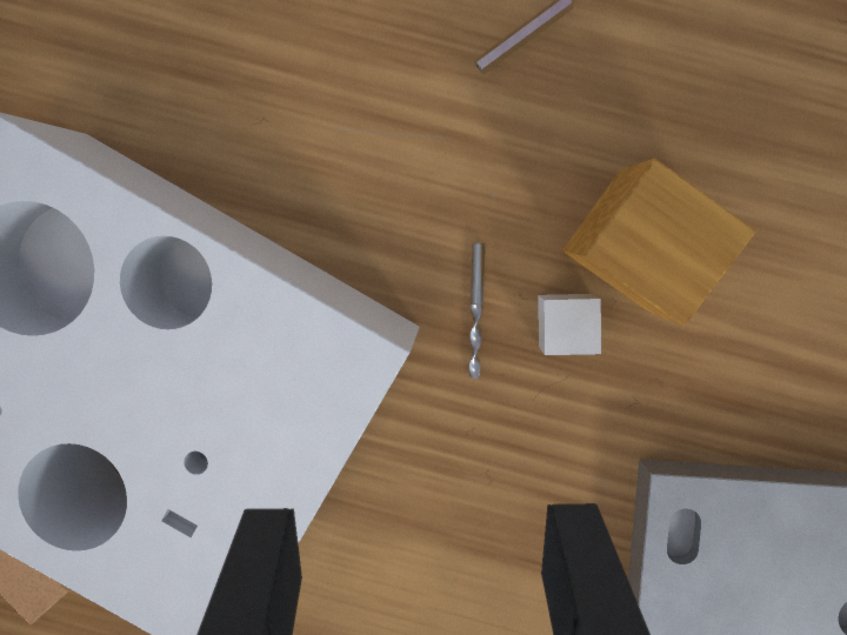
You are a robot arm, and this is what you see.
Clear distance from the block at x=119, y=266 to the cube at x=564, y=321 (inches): 2 inches
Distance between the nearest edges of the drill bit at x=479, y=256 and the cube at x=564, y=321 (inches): 1 inch
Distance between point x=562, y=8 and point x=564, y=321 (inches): 5 inches
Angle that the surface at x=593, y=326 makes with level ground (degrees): 0°
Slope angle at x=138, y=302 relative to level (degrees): 90°
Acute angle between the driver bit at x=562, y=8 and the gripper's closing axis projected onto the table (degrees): 35°
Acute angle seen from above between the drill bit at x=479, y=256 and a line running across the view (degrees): 88°
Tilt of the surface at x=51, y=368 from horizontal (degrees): 0°
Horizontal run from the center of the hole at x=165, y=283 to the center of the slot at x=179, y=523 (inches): 3 inches
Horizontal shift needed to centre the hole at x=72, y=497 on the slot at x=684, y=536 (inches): 9 inches
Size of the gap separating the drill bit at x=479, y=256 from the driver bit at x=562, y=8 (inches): 3 inches
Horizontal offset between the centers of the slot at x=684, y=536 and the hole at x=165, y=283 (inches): 9 inches
